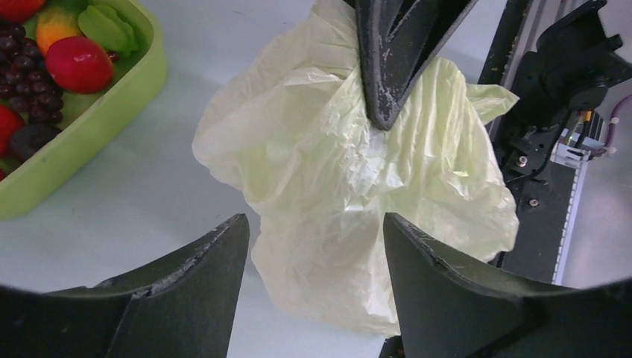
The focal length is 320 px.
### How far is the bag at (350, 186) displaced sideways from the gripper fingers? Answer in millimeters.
Close to 16 mm right.

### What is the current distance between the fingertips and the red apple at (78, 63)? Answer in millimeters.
Looks like 440 mm.

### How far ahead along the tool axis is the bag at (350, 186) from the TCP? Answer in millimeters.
About 5 mm.

